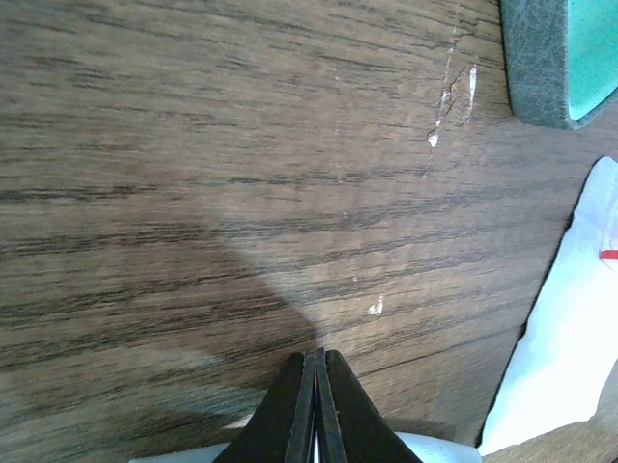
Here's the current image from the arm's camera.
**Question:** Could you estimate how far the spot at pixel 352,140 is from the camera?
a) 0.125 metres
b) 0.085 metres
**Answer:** b) 0.085 metres

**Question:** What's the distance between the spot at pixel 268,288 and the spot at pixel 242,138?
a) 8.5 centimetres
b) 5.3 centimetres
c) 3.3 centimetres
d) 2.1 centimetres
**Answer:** c) 3.3 centimetres

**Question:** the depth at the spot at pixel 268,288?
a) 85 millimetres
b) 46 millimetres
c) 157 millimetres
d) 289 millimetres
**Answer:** a) 85 millimetres

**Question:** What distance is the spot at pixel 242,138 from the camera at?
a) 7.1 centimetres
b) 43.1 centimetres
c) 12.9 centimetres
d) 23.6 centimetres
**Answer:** a) 7.1 centimetres

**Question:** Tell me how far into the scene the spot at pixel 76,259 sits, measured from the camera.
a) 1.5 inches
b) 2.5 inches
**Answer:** b) 2.5 inches

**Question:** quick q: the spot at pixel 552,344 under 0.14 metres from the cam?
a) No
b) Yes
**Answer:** a) No

